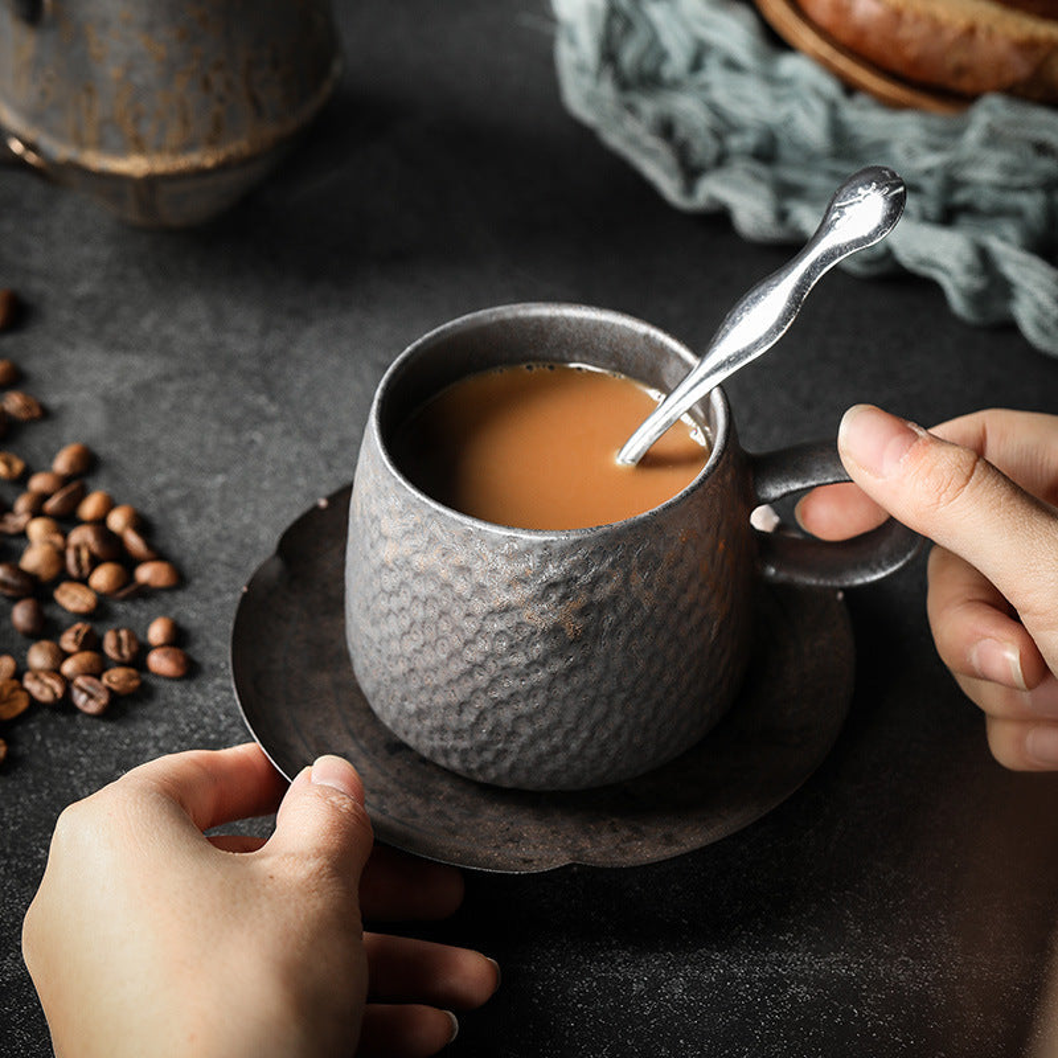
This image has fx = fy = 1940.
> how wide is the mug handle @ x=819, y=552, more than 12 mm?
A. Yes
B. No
A
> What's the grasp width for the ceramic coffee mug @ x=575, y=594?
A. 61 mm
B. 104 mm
B
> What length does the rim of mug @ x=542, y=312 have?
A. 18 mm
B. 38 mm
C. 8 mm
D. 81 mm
D
